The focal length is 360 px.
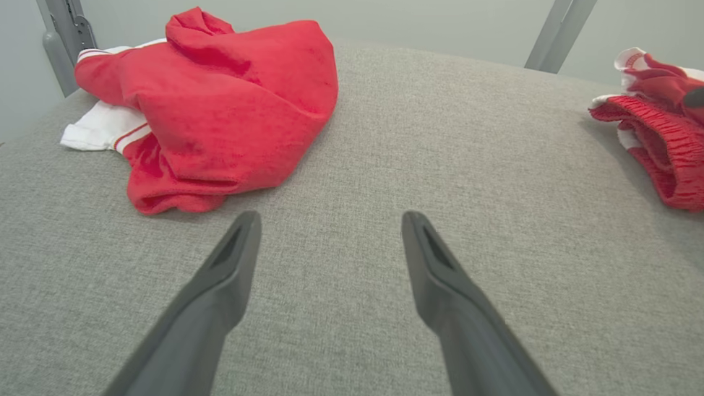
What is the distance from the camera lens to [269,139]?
20.1 centimetres

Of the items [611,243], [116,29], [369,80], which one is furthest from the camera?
[116,29]

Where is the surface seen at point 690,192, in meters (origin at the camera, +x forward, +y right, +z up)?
(0.244, 0.225, 0.004)

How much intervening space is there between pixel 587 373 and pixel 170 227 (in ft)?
0.74

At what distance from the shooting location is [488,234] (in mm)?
218

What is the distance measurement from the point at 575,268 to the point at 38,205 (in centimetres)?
31.5

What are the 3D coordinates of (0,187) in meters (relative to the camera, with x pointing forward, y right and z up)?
(0.197, -0.221, 0.007)

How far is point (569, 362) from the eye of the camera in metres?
0.17

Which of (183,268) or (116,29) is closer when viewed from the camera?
(183,268)

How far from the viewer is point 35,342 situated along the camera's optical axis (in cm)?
14.2

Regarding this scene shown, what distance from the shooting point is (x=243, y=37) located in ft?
0.84

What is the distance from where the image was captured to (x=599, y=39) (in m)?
0.72

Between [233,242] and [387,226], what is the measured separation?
13.2 centimetres

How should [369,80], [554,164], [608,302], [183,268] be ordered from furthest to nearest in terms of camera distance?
[369,80] → [554,164] → [608,302] → [183,268]

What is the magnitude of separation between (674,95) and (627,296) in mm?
159

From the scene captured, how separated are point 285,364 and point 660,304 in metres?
0.21

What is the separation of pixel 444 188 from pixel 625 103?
17.0 cm

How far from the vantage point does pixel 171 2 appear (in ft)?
2.33

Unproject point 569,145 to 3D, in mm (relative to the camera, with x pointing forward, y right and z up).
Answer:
(301, 178, 43)

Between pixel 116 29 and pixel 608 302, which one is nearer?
pixel 608 302

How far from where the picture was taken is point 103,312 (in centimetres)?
15.5

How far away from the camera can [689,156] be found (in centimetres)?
24.2

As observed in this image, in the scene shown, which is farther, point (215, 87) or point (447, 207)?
point (447, 207)
